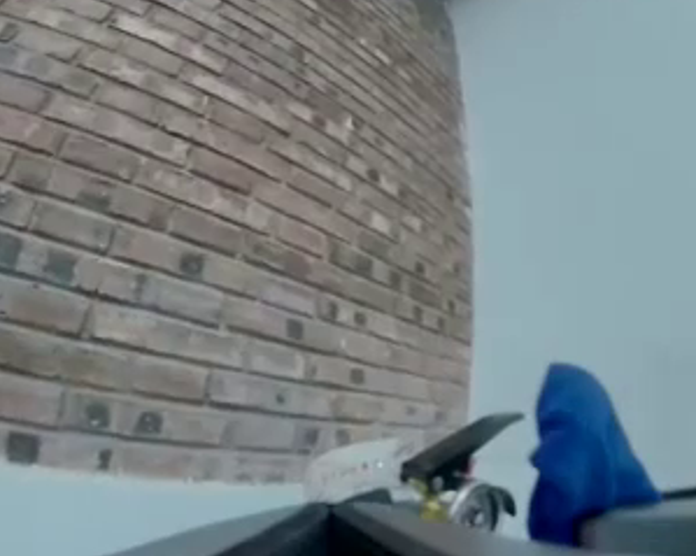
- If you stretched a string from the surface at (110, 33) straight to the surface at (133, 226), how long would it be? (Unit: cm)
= 36.1
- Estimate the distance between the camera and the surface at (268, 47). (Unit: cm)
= 68.5
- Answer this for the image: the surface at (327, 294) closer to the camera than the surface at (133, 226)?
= No
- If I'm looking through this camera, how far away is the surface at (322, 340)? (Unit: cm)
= 60.9
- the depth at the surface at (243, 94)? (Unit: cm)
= 61.5
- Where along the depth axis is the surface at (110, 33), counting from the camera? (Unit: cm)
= 46.5
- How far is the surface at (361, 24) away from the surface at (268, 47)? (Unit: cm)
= 41.4
